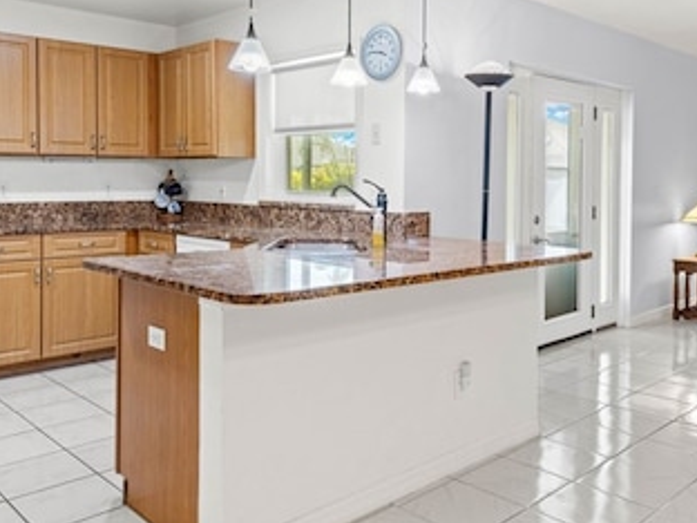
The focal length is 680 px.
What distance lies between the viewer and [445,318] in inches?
116

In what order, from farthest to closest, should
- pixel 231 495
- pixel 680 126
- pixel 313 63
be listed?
pixel 680 126 → pixel 313 63 → pixel 231 495

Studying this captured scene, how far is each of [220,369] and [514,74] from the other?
11.0 ft

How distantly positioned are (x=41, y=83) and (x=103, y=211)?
1128 millimetres

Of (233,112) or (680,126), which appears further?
(680,126)

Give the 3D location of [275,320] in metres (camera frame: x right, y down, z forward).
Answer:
(-0.24, 0.19, 2.33)

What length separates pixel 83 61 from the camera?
4.97m

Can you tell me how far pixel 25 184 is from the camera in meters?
5.12

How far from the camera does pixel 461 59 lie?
4186 mm

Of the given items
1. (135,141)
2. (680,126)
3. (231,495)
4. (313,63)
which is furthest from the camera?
(680,126)

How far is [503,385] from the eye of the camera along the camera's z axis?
3280 millimetres

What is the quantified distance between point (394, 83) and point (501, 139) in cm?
101

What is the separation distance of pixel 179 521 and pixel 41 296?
2.65 metres

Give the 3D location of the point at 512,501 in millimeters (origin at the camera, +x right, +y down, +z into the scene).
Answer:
(660, 947, 2794)

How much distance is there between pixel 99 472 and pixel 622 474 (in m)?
2.28

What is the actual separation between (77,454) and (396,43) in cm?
272

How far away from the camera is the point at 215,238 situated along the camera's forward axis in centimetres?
455

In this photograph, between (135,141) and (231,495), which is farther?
(135,141)

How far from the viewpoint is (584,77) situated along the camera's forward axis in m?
5.21

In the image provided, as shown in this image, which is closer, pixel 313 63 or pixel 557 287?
pixel 313 63

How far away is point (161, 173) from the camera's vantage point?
5.85 m

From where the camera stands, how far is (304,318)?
7.95 feet

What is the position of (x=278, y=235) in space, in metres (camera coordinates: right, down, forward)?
(-0.46, -0.18, 4.54)
